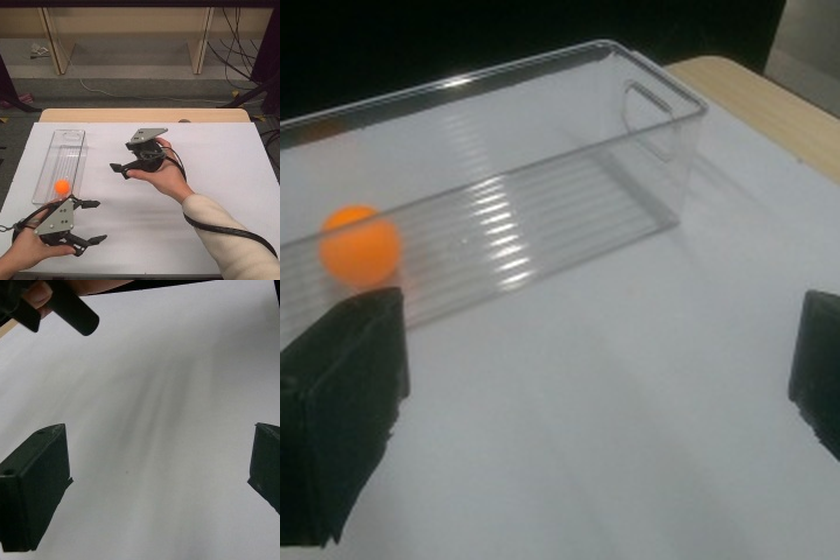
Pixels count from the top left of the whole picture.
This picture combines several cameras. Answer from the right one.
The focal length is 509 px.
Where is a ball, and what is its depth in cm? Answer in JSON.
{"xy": [360, 246], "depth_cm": 20.9}
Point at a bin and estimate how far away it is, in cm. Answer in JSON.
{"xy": [549, 176], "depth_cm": 22.8}
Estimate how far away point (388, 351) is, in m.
0.085
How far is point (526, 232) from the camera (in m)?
0.250
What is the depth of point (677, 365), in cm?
23.6
